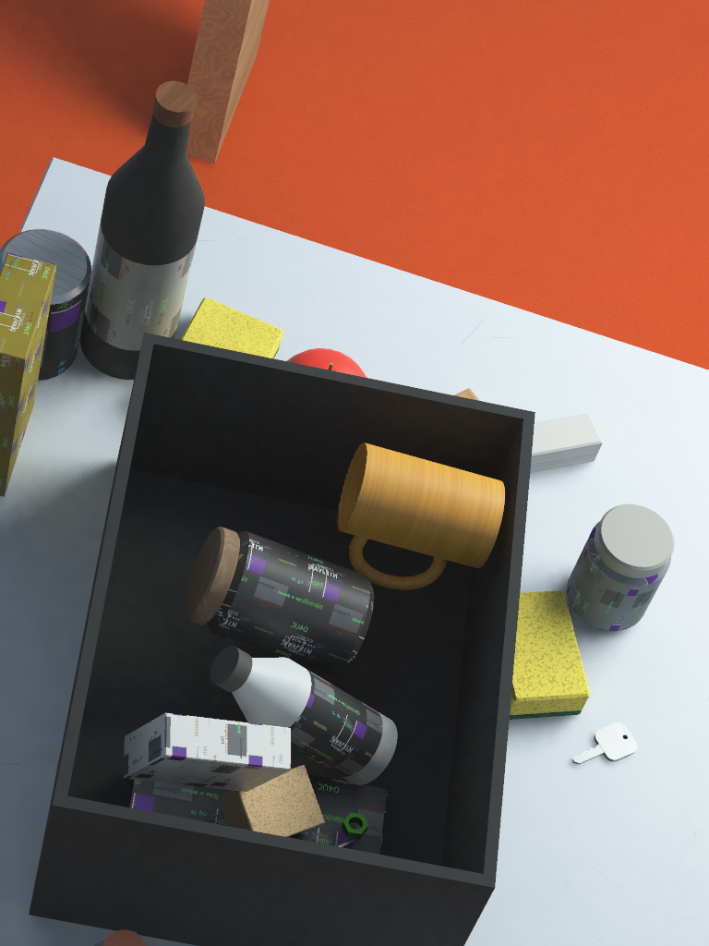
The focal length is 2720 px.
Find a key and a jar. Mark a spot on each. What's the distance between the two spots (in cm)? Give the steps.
Key: at (609, 745), depth ~ 209.2 cm
Jar: at (620, 567), depth ~ 208.2 cm
Difference in the image plane ~ 13.7 cm
Depth difference = 209.2 - 208.2 = 1.0 cm
Straight-line distance = sqrt(difference in the image plane**2 + depth difference**2) = sqrt(13.7**2 + 1.0**2) = 13.7 cm
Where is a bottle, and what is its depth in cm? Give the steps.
Pixel: (309, 713)
Edges: (215, 658), (389, 762)
Apparent size = sqrt((389 - 215)**2 + (762 - 658)**2) = 203 px
Physical size ~ 15.2 cm
Distance from the camera = focal length * physical size / apparent size = 2720 * 15.2 / 203 = 203.7 cm
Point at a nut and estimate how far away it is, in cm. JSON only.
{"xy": [355, 819], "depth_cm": 195.6}
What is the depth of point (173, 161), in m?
2.017
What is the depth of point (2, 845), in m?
1.951
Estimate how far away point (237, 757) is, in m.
1.824
